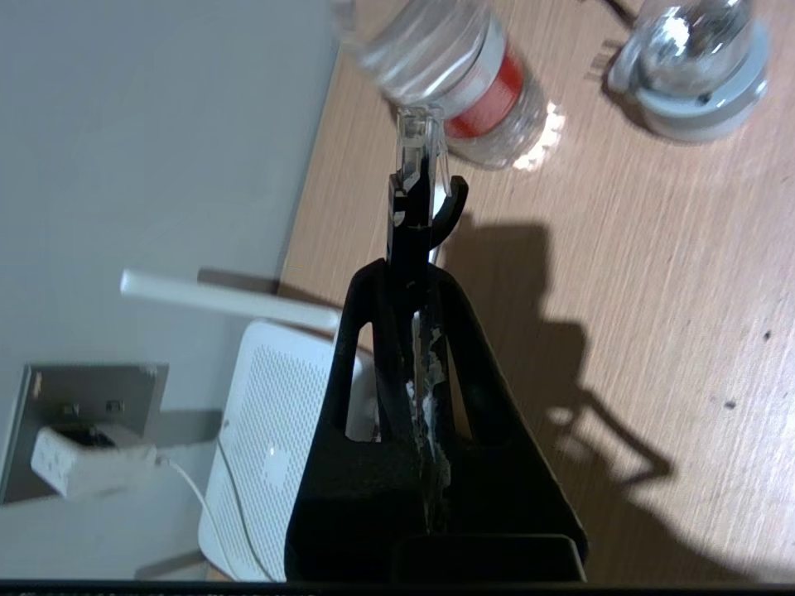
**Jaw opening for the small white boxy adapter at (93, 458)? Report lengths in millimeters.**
45 millimeters

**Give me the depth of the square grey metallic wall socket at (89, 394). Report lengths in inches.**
13.3 inches

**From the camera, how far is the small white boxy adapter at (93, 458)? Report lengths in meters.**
0.312 meters

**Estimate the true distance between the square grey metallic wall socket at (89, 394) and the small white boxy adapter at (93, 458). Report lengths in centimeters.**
4.4 centimeters

